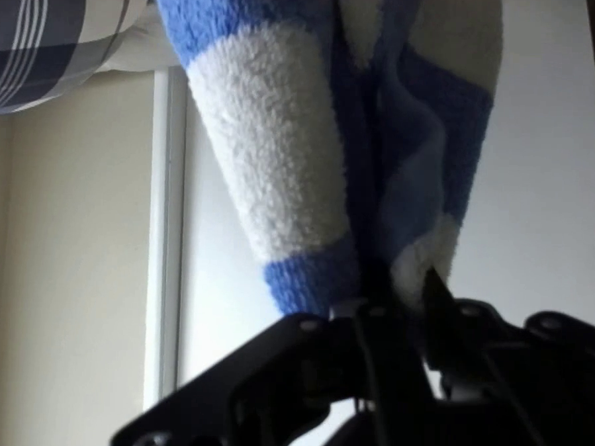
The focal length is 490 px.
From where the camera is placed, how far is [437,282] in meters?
0.14

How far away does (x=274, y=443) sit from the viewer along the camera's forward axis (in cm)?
10.6

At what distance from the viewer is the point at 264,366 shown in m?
0.10

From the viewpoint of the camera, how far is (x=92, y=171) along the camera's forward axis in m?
1.27

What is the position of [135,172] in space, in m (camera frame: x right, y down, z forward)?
(-0.403, -0.126, 1.221)

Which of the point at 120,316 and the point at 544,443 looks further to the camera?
the point at 120,316

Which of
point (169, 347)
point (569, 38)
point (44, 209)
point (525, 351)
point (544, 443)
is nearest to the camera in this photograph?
point (544, 443)

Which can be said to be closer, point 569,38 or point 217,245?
point 569,38

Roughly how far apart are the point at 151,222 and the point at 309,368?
3.647ft

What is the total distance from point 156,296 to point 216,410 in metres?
1.09

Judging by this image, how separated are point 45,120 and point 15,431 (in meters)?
0.82

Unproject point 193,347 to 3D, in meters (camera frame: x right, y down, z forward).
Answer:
(-0.241, 0.290, 1.128)

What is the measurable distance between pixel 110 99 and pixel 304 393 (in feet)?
4.28

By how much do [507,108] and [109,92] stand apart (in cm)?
96.6

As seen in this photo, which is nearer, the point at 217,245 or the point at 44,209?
the point at 217,245

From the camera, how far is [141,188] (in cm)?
121.0

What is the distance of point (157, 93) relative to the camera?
1182 millimetres

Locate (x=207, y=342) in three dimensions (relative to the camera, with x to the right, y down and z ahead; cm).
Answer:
(-20.6, 27.5, 111.6)

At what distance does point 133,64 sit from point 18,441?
0.99 m

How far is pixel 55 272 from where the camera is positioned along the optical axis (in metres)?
1.27

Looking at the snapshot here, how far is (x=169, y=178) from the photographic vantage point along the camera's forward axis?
1155 mm

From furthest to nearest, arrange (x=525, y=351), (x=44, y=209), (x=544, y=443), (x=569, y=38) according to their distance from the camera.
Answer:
1. (x=44, y=209)
2. (x=569, y=38)
3. (x=525, y=351)
4. (x=544, y=443)

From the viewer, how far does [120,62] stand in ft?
3.14
